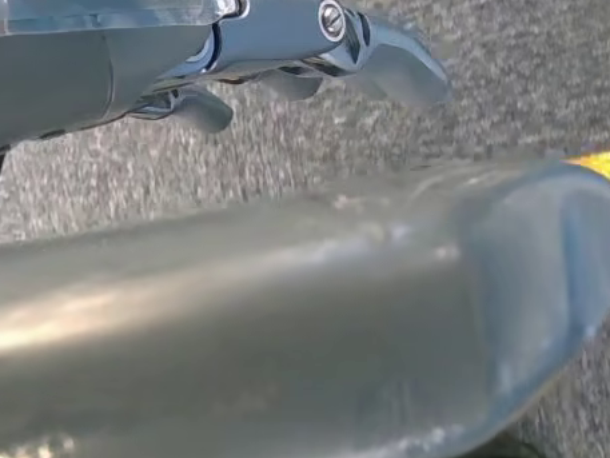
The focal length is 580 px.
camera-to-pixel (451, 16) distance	11.9 inches.
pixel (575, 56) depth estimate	11.1 inches.
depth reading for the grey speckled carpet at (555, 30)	11.2 inches.
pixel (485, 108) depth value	11.7 inches.
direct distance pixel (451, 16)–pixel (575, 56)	2.5 inches.
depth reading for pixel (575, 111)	11.1 inches.
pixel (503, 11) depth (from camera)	11.5 inches.
